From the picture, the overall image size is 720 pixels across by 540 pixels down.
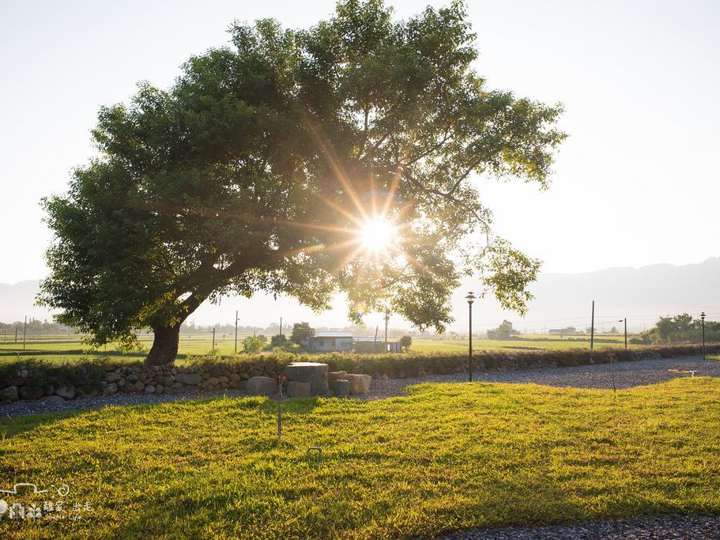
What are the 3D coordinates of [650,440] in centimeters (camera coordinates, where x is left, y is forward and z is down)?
(-593, 872, 348)

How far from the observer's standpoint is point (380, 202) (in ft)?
53.9

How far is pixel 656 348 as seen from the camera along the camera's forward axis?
39.7 meters

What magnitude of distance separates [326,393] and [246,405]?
3.13 meters

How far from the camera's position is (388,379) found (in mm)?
19648

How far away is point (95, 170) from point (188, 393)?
363 inches

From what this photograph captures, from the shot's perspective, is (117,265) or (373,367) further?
(373,367)

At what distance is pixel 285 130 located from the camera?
51.1 ft

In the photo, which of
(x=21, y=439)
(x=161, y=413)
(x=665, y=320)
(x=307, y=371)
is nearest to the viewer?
(x=21, y=439)

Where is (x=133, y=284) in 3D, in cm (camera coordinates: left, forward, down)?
(793, 1544, 50)

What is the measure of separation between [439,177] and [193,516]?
1513 centimetres

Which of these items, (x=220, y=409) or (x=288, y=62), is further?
(x=288, y=62)

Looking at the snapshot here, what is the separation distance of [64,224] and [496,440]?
1585 centimetres

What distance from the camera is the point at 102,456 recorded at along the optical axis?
7708 mm

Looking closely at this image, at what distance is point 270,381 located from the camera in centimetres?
1492

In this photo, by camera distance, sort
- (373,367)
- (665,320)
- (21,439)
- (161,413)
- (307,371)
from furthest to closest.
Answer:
(665,320), (373,367), (307,371), (161,413), (21,439)

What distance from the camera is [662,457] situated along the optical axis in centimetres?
767

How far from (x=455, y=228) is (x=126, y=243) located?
39.4 ft

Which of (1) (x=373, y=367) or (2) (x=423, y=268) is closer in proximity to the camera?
(2) (x=423, y=268)

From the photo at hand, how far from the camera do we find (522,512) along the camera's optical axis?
221 inches

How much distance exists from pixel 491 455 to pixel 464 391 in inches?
297

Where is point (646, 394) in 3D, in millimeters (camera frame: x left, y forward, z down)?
(-9980, 14876, 4314)

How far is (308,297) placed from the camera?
1909 cm
